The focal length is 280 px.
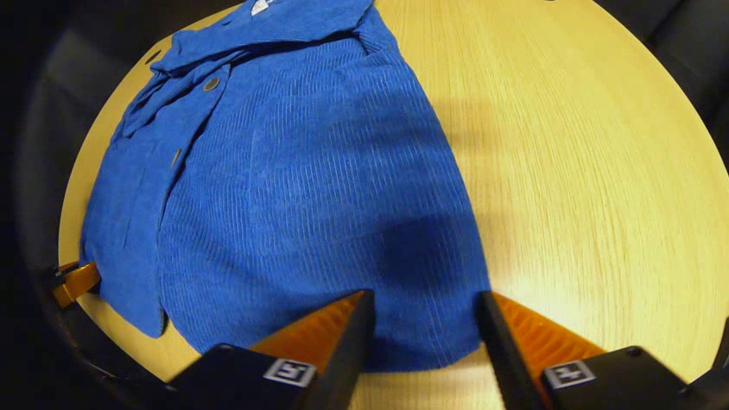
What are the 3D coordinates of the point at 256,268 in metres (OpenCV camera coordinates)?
(-0.068, 0.044, 0.158)

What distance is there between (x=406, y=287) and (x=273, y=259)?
80mm

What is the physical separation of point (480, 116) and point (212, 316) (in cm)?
23.8

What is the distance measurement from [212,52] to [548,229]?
0.39 meters

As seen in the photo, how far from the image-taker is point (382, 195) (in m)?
0.16

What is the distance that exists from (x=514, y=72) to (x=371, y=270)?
0.21 meters

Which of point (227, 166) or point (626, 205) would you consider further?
point (227, 166)

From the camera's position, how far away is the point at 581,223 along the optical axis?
0.424ft

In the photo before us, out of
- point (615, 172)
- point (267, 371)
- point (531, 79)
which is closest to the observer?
point (267, 371)

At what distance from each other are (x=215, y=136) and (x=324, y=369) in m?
0.21

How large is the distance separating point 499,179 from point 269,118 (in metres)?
0.18

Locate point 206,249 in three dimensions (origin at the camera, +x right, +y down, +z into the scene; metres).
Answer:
(-0.110, 0.035, 0.166)

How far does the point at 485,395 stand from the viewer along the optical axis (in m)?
0.11

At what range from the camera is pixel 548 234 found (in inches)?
5.21

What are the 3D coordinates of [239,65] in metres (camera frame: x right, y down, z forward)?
(-0.151, -0.173, 0.252)

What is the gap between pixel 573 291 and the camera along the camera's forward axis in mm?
117

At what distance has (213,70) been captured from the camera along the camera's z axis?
0.815 feet

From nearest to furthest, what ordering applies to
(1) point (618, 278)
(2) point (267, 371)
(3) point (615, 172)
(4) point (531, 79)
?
(2) point (267, 371) → (1) point (618, 278) → (3) point (615, 172) → (4) point (531, 79)

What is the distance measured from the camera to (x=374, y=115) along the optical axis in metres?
0.18

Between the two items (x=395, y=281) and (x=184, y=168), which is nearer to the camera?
(x=395, y=281)

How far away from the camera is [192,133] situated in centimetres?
21.3

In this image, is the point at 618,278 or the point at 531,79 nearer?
the point at 618,278

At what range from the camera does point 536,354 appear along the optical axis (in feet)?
0.25
